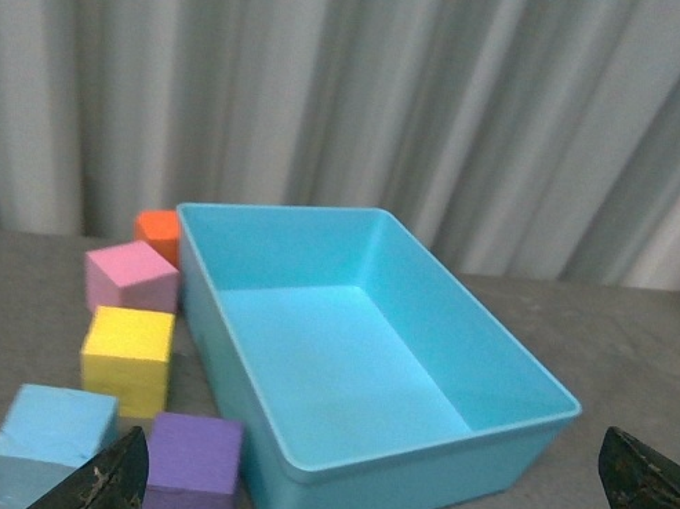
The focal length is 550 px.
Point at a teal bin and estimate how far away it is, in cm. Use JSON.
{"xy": [428, 471], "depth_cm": 36.1}
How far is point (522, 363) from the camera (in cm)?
44.7
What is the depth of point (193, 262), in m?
0.462
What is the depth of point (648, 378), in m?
0.668
